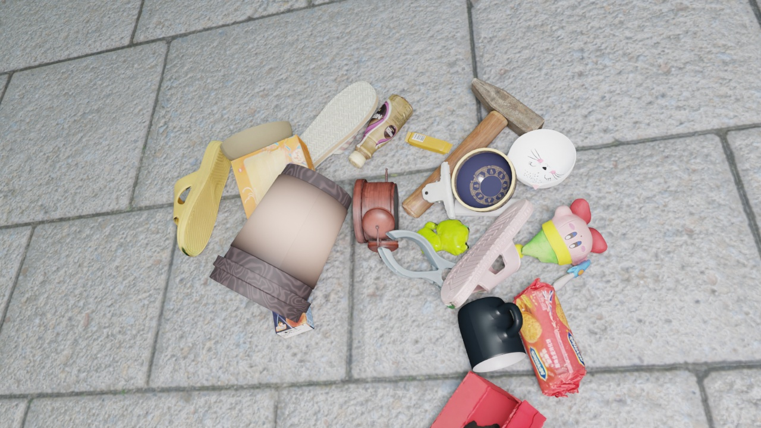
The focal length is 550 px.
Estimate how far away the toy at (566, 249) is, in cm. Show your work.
Opposite edges: (521, 257), (585, 200)
True size parallel to the image plane ≈ 14.2 cm
Size in pixels = sqrt((585 - 521)^2 + (257 - 200)^2) = 86 px
Distance = focal length * true size / size in pixels = 550 * 14.2 / 86 = 90.8 cm
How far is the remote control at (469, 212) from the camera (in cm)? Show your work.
Opposite edges: (454, 202), (519, 200)
True size parallel to the image plane ≈ 11.7 cm
Size in pixels = sqrt((519 - 454)^2 + (202 - 200)^2) = 65 px
Distance = focal length * true size / size in pixels = 550 * 11.7 / 65 = 99.0 cm
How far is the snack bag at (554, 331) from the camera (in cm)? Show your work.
Opposite edges: (530, 284), (572, 393)
True size parallel to the image plane ≈ 17.8 cm
Size in pixels = sqrt((572 - 530)^2 + (393 - 284)^2) = 117 px
Distance = focal length * true size / size in pixels = 550 * 17.8 / 117 = 83.7 cm
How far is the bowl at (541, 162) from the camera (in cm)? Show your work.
Opposite edges: (506, 154), (576, 154)
True size parallel to the image plane ≈ 12.5 cm
Size in pixels = 576 - 506 = 70 px
Distance = focal length * true size / size in pixels = 550 * 12.5 / 70 = 98.2 cm
